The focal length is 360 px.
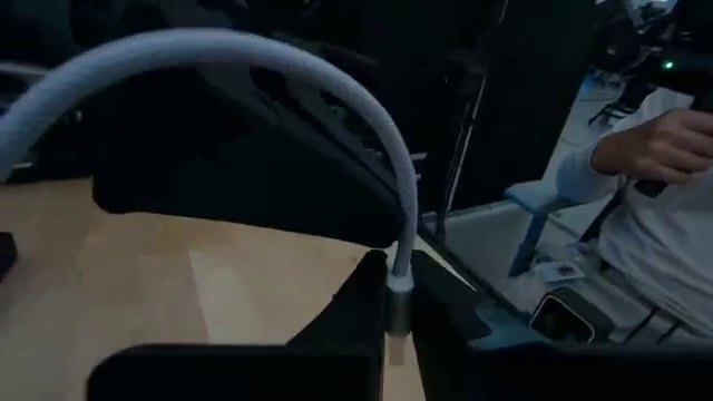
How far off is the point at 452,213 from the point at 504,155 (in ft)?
1.415

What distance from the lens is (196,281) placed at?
0.334m

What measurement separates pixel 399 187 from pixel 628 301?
2.826ft

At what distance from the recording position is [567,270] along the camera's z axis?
823 millimetres

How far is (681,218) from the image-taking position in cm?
65.6

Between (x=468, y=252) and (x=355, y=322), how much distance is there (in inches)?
75.34

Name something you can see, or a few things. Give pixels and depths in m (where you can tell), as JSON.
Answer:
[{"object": "small metallic collar", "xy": [398, 292], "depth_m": 0.088}, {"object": "cable", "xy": [224, 50]}]

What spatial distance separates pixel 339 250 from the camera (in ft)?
1.299

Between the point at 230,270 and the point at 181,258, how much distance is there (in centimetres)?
5.2

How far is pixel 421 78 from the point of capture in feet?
2.020

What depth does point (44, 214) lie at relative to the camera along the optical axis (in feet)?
1.262

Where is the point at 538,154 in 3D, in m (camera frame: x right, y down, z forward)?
(0.993, -0.274, 1.989)

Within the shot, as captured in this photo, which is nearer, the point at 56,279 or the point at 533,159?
the point at 56,279

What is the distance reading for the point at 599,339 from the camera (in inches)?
10.64

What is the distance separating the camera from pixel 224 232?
40.2cm

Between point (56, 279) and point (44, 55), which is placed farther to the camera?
point (56, 279)

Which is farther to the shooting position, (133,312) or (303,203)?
(133,312)

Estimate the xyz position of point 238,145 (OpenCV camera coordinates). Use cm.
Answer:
(-3.0, -1.5, 9.0)
